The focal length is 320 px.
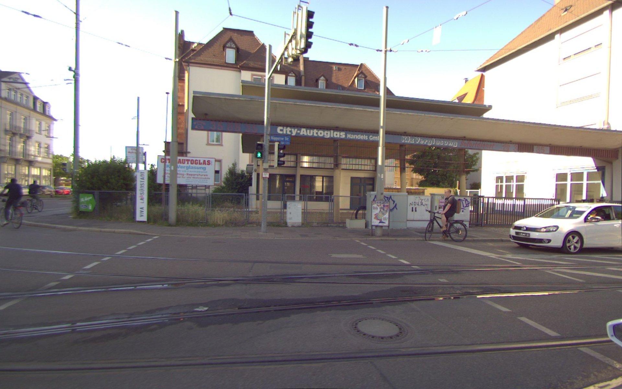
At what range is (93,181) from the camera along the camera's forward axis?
14461mm

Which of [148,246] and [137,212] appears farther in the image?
[137,212]

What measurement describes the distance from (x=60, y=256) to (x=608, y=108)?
2620 centimetres

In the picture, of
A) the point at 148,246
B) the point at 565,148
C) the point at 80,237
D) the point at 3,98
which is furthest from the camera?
the point at 3,98

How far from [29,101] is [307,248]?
222 feet

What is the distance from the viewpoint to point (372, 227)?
42.0 feet

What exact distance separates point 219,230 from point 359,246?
4858 millimetres

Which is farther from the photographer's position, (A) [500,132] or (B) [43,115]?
(B) [43,115]

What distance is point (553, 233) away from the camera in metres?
9.11

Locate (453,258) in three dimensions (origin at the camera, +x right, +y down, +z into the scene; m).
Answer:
(3.16, 1.34, 7.21)

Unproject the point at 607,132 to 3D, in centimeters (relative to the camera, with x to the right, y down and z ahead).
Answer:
(1541, -322, 1669)

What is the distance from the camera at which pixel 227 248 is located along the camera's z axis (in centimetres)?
762

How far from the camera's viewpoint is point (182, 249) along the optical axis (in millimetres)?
7221

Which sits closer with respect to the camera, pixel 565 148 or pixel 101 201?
pixel 101 201

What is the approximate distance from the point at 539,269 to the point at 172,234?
361 inches

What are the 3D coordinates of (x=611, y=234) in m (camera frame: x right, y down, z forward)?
(8.83, 1.07, 9.46)

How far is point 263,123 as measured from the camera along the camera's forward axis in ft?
45.2

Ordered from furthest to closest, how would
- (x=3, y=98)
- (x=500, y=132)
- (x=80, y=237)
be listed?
(x=3, y=98)
(x=500, y=132)
(x=80, y=237)

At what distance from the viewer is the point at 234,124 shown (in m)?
13.5

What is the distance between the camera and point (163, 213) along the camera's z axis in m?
13.0

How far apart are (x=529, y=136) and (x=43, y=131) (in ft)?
240

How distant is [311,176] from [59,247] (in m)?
22.0

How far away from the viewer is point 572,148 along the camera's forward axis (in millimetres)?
17439
